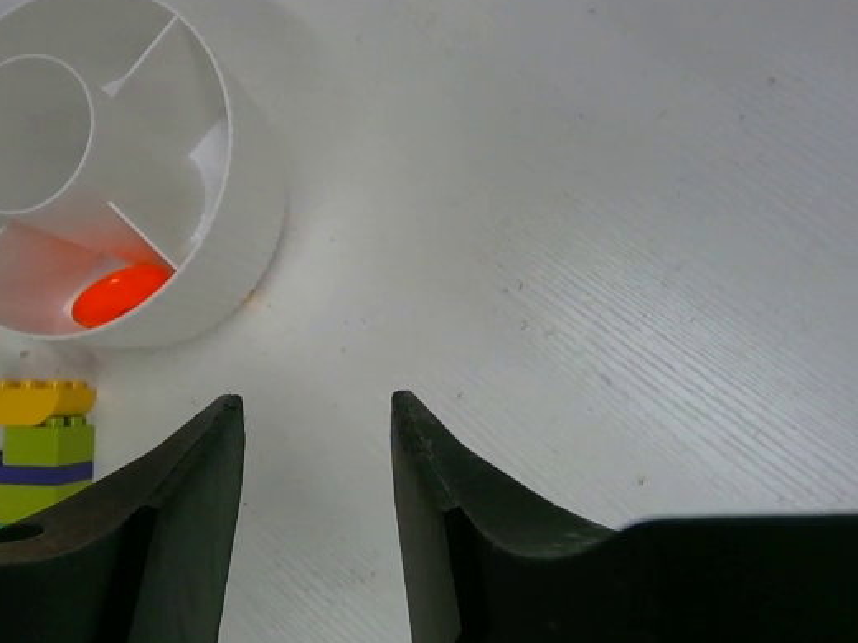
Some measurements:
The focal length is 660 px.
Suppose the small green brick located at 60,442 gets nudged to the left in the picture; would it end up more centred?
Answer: no
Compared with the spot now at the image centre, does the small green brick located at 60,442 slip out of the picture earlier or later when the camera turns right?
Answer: earlier
